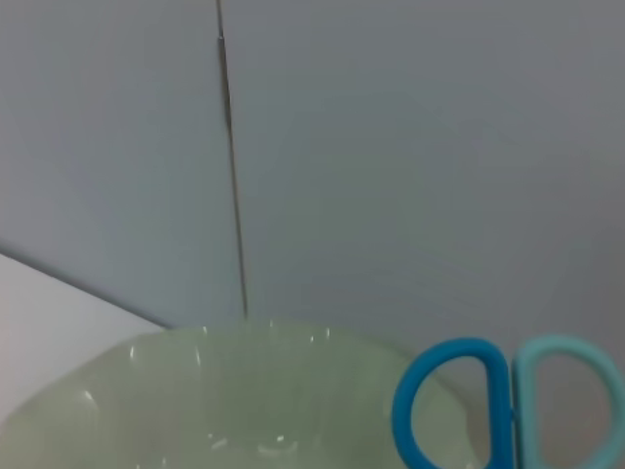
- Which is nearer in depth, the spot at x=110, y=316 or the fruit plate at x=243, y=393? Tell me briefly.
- Looks like the fruit plate at x=243, y=393.
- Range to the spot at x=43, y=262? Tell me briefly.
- Close to 62.3 centimetres.
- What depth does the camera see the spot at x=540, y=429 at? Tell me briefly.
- Somewhere near 37.0 centimetres.
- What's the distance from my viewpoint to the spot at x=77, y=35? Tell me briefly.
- Roughly 48.7 centimetres from the viewpoint.
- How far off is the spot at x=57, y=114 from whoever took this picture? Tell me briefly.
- About 53.5 centimetres.
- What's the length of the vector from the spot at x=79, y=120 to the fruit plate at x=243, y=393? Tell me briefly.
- About 21.3 centimetres, straight-line.
